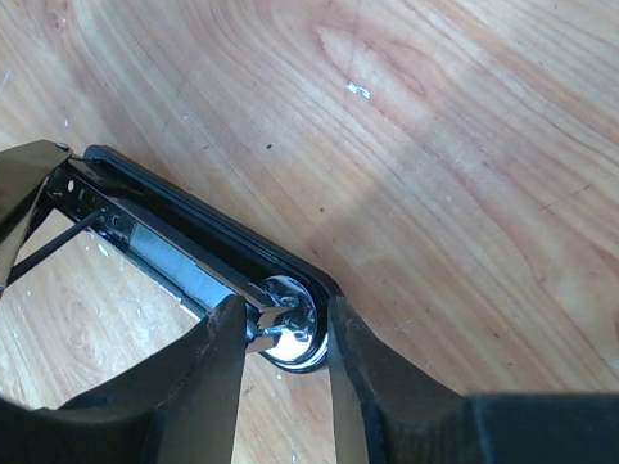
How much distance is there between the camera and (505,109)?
13.7cm

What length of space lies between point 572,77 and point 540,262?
4.8cm

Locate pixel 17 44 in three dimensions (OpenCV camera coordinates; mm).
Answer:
(-165, -106, 281)

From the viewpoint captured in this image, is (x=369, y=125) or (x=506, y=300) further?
(x=369, y=125)

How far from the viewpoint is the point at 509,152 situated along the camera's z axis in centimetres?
13.7

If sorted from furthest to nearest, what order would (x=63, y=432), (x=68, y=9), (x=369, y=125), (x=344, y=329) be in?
(x=68, y=9) → (x=369, y=125) → (x=344, y=329) → (x=63, y=432)

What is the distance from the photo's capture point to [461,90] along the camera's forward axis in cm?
14.4

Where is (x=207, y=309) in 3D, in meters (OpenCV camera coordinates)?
(-0.034, 0.026, 0.168)

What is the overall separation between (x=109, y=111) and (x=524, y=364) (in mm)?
205

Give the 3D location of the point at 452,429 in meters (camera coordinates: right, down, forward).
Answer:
(0.011, 0.015, 0.038)

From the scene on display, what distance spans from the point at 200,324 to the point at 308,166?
76mm

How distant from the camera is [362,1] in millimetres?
160

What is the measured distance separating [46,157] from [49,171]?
0.067 ft

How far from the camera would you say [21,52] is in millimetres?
279

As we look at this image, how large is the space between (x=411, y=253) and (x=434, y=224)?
0.012m

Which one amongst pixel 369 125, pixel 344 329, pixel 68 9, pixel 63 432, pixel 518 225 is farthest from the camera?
pixel 68 9

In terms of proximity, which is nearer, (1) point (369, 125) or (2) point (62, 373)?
(1) point (369, 125)

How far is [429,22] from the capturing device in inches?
5.82

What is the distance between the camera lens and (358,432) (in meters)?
0.071

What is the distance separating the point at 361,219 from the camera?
163 mm

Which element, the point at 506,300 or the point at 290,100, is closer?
the point at 506,300

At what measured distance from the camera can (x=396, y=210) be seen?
6.16 inches
